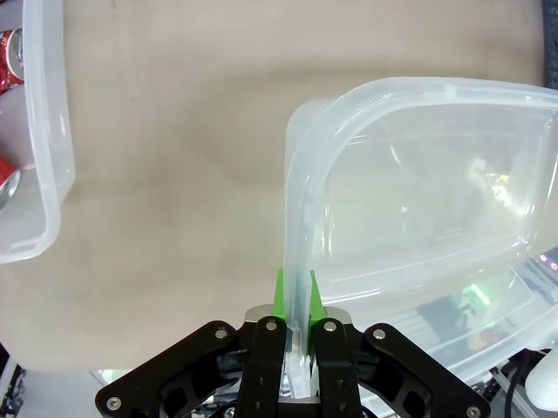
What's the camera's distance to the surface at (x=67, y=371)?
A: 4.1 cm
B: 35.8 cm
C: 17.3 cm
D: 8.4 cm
B
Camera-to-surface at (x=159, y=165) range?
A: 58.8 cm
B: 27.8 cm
B
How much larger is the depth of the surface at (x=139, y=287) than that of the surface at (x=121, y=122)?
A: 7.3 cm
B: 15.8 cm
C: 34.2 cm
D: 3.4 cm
A
